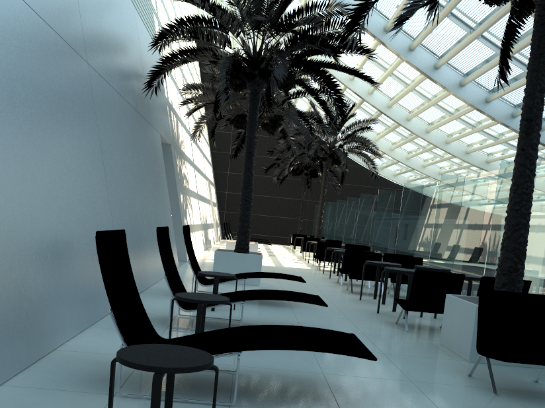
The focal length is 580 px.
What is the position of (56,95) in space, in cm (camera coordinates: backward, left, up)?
(-641, 232, 115)

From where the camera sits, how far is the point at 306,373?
5074 mm

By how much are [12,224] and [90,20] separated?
4.91 metres

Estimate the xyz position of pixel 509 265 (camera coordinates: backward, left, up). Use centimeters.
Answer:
(-678, -278, -72)

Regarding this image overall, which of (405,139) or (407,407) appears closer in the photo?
(407,407)

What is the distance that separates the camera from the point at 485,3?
24.6 feet

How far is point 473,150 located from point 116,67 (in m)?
17.7

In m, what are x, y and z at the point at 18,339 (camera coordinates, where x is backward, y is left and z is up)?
(-4.32, 1.96, -1.04)

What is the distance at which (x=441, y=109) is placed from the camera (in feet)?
71.8

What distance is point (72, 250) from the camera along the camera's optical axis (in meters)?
6.03

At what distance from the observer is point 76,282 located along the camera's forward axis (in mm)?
5976

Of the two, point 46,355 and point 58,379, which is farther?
point 46,355

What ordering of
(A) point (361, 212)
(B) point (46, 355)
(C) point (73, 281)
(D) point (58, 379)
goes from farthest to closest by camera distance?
(A) point (361, 212) → (C) point (73, 281) → (B) point (46, 355) → (D) point (58, 379)

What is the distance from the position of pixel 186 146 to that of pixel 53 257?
1561 cm

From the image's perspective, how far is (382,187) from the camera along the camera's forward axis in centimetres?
3749

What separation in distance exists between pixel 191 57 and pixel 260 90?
6.26 feet

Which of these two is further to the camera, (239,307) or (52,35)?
(239,307)

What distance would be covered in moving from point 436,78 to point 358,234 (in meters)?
5.59

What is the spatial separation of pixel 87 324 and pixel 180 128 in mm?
14011

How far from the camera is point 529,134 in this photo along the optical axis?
6.89 meters

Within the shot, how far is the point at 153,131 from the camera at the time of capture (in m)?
13.3

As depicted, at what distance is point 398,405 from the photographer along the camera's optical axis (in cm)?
435

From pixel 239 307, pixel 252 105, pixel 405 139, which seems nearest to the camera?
pixel 239 307
